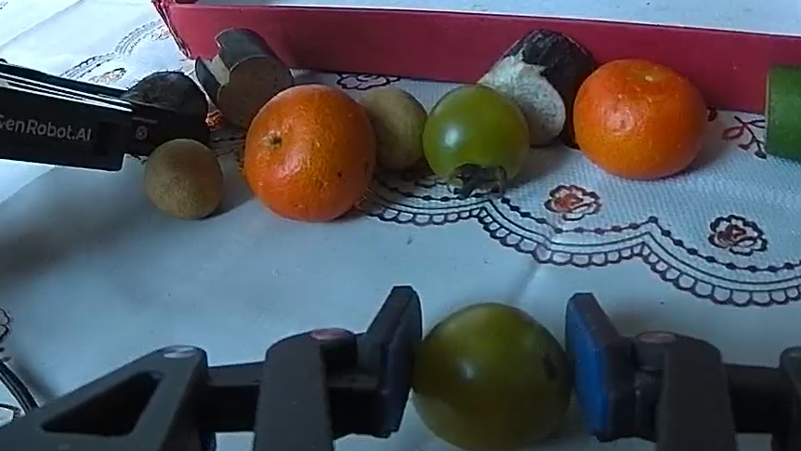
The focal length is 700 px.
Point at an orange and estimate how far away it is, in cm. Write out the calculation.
Location: (636, 116)
Endpoints: (574, 106), (703, 134)
Span in pixels = sqrt((703 - 574)^2 + (134 - 106)^2) = 132 px
Physical span: about 4.3 cm
Distance = focal length * physical span / span in pixels = 700 * 4.3 / 132 = 22.8 cm
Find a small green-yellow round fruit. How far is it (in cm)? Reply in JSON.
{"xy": [182, 171], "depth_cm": 21.4}
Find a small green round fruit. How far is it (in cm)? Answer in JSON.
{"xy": [492, 381], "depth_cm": 11.8}
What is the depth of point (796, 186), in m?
0.215
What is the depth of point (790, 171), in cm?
22.3
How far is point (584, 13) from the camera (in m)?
0.340
